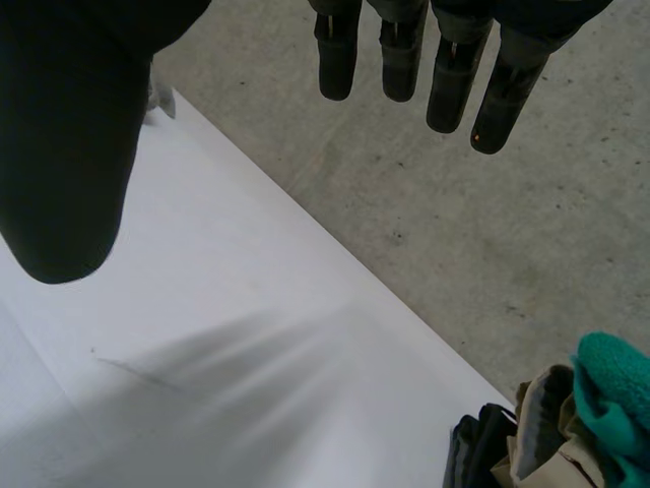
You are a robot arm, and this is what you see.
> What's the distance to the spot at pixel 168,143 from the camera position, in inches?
Around 19.9in.
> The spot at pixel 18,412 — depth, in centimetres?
That's 15.4cm.
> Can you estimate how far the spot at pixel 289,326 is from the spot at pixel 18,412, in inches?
Estimated: 8.2in.
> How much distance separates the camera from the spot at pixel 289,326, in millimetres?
Around 340mm.
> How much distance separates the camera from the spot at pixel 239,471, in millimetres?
Estimated at 195mm.
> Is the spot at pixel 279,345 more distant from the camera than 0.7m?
Nope.
